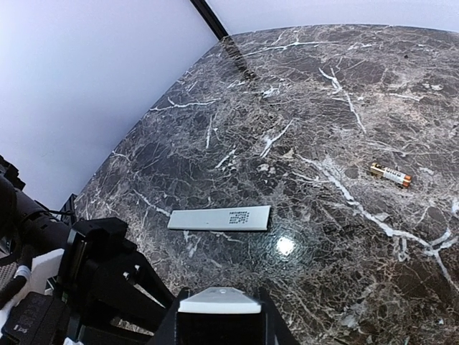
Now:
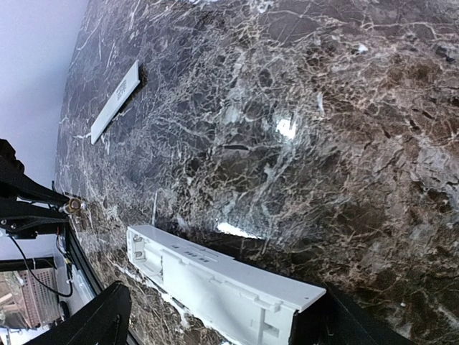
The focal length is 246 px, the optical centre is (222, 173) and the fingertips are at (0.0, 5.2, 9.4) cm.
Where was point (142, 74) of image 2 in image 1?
[270, 222]
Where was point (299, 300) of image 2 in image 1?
out of view
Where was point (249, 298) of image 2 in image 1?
out of view
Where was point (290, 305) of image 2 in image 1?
out of view
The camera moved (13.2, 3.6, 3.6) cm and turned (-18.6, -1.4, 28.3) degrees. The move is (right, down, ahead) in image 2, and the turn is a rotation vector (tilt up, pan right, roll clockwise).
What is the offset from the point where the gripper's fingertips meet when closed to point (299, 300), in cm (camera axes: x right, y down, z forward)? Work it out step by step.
Match in image 1: out of view, so can't triangulate
Depth ≈ 7.7 cm
Right of the camera ≈ 2.7 cm
Down from the camera ≈ 4.5 cm
From the fingertips = (right, down, depth) - fingertips = (2.7, 4.5, 7.7) - (0.0, 5.2, 9.4) = (2.7, -0.7, -1.7) cm
Would the fingertips close on that exact spot? maybe
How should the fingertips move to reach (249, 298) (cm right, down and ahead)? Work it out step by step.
Match in image 1: out of view, so can't triangulate
Depth ≈ 8.4 cm
Right of the camera ≈ 1.0 cm
Down from the camera ≈ 4.7 cm
From the fingertips = (right, down, depth) - fingertips = (1.0, 4.7, 8.4) - (0.0, 5.2, 9.4) = (1.0, -0.5, -1.0) cm
Would the fingertips close on that exact spot? yes
